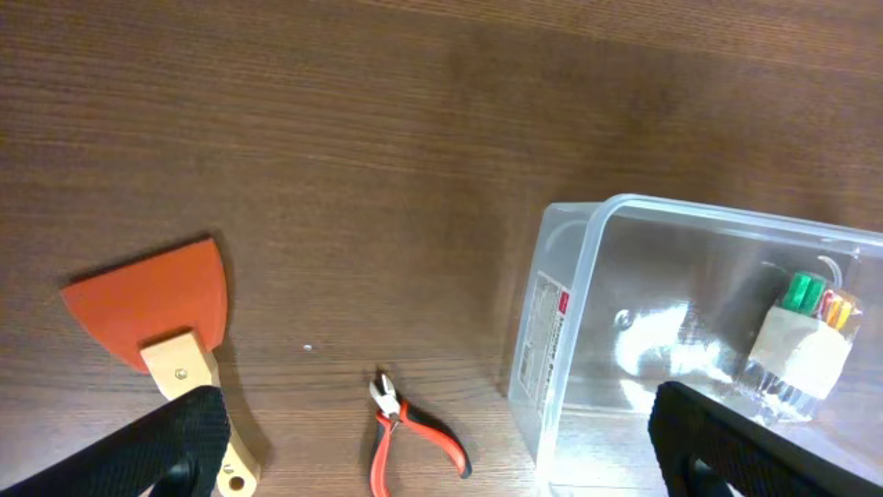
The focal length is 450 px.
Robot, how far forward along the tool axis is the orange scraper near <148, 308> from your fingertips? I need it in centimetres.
Approx. 17.2 centimetres.

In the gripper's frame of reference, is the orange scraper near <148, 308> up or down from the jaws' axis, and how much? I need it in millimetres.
90 millimetres down.

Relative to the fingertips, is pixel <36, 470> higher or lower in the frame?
Lower.

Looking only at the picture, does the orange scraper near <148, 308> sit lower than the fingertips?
No.

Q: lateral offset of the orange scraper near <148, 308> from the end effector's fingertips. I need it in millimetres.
191 millimetres left.

